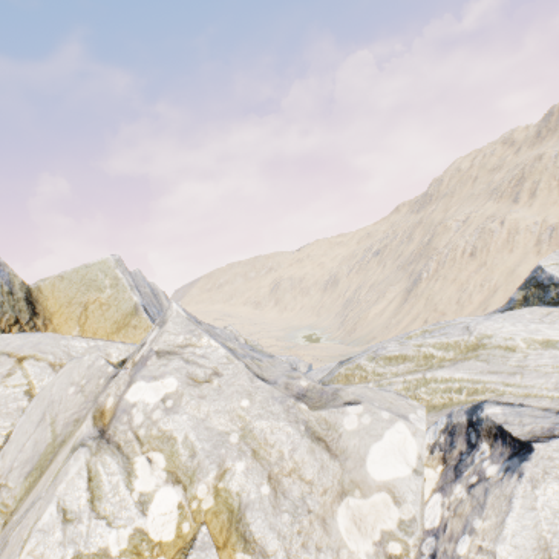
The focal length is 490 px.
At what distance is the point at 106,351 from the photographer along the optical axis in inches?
455

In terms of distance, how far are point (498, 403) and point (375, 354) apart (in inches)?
365

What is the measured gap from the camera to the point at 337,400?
6738 millimetres

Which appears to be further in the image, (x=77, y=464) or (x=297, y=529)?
(x=77, y=464)

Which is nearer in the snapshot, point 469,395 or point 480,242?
point 469,395

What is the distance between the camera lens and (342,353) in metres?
65.8

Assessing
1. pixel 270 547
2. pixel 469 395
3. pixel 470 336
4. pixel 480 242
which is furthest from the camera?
pixel 480 242

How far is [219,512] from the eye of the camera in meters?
5.74

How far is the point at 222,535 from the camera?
5.59m

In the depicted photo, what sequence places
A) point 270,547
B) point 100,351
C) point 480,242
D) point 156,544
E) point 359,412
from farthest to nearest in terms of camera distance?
point 480,242 > point 100,351 > point 359,412 > point 156,544 > point 270,547

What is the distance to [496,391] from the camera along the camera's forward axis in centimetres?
1178

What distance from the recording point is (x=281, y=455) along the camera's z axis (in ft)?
20.0

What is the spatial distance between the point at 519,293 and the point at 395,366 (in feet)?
19.9

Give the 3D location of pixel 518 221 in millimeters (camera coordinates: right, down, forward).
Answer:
(35987, -8958, 72854)

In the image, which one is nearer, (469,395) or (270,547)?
(270,547)

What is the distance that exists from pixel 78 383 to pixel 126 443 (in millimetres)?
2092

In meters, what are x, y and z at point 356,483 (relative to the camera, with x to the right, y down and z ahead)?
(0.86, 2.24, 5.69)

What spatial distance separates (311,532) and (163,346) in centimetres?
362

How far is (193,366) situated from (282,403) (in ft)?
4.88

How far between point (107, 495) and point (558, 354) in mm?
10663

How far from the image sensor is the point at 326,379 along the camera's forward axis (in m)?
17.6

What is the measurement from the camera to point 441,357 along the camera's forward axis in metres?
14.5

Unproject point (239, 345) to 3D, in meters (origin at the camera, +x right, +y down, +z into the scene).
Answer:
(-0.72, 1.17, 9.14)
